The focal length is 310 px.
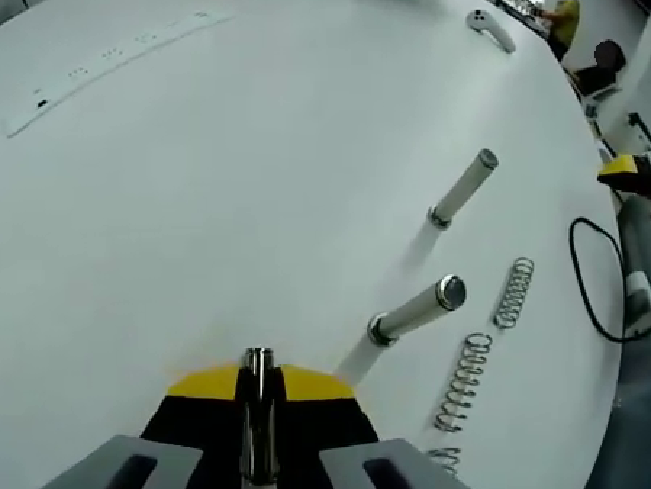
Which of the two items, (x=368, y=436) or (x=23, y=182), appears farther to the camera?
(x=23, y=182)

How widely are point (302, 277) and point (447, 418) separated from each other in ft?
0.349

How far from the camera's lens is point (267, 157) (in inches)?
7.05

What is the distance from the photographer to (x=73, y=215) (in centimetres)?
13.0

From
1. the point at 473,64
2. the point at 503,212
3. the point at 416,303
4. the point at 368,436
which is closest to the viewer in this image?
the point at 368,436

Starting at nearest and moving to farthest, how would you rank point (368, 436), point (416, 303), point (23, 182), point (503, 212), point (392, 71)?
point (368, 436)
point (416, 303)
point (23, 182)
point (503, 212)
point (392, 71)

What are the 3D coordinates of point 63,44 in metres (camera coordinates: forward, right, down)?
(0.213, -0.315, -0.255)

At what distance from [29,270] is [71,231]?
36 mm

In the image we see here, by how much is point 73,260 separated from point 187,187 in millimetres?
77

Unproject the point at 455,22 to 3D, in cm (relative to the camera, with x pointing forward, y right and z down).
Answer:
(48.8, 31.0, -45.7)

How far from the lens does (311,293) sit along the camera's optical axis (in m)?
0.145

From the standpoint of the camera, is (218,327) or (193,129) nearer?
(218,327)

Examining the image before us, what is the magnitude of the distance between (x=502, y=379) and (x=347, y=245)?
0.124 meters

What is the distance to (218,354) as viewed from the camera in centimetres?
12.1

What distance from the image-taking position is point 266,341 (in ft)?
0.425

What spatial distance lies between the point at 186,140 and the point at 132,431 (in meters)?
0.170

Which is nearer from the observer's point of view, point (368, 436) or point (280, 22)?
point (368, 436)

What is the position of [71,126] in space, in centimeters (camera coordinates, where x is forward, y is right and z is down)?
(15.8, -18.6, -8.8)

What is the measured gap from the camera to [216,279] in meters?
0.137

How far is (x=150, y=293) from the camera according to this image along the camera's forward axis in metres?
0.125

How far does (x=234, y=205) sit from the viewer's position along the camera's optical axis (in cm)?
15.8

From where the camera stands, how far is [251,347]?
0.126m

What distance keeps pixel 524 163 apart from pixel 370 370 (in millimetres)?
256
